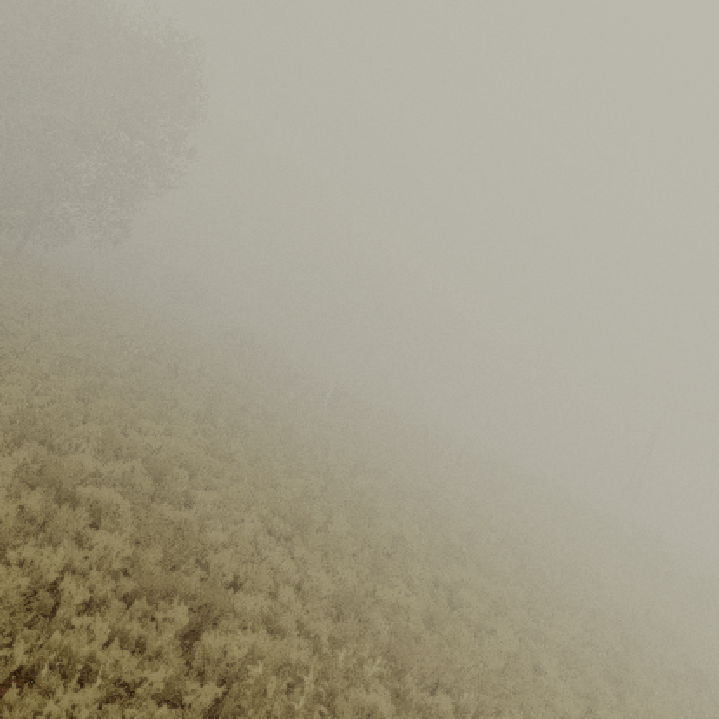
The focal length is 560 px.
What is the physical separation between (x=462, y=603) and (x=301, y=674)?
685 cm

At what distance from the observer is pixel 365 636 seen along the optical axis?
32.4 ft

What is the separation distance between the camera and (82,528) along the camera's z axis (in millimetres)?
8572

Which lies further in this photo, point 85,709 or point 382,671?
point 382,671

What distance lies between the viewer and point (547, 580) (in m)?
18.1

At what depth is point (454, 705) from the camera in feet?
29.2

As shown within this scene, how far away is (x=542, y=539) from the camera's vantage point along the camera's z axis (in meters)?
24.9

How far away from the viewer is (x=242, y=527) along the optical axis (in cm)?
1104

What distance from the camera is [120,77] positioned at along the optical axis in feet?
106

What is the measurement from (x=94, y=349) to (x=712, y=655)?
24.4 meters

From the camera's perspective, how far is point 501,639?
39.1 ft

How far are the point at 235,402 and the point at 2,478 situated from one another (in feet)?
44.4

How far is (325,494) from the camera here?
1589 cm

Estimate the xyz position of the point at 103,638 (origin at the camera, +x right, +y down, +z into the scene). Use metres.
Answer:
(-2.90, 3.13, 6.19)

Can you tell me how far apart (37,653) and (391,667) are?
5470 millimetres

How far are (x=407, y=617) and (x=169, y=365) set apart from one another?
551 inches

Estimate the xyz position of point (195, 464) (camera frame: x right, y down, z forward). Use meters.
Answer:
(-4.01, 2.53, 13.29)

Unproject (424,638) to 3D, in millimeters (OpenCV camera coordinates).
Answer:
(1152, 5141, 10667)

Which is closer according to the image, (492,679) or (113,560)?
(113,560)

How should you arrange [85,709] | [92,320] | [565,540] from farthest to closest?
[565,540]
[92,320]
[85,709]

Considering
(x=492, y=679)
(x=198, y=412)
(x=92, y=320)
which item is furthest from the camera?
(x=92, y=320)

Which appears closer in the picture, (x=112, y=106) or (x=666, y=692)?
(x=666, y=692)

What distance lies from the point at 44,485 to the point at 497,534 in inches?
655
